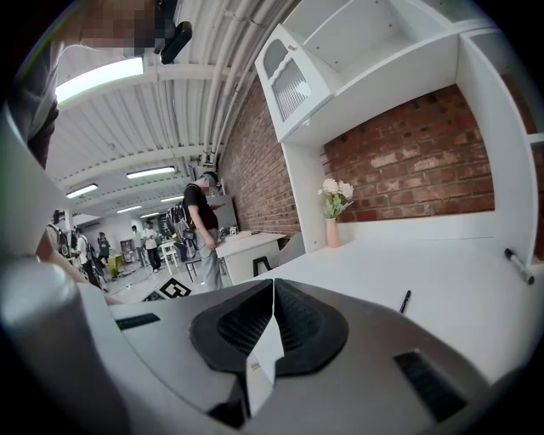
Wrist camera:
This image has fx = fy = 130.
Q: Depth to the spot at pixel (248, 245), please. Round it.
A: 105 cm.
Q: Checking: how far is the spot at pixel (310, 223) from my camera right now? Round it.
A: 56 cm.
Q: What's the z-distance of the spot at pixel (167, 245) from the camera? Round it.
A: 248 cm.
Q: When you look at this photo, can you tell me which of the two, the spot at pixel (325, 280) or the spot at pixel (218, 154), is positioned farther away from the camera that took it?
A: The spot at pixel (218, 154).
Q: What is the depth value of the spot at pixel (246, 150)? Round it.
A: 160 cm.
